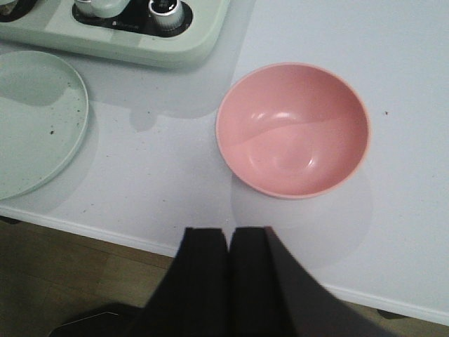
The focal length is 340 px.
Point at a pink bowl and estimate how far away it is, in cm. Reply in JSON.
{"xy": [292, 130], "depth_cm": 35.8}
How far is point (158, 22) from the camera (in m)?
0.348
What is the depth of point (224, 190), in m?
0.351
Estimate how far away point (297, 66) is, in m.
0.340
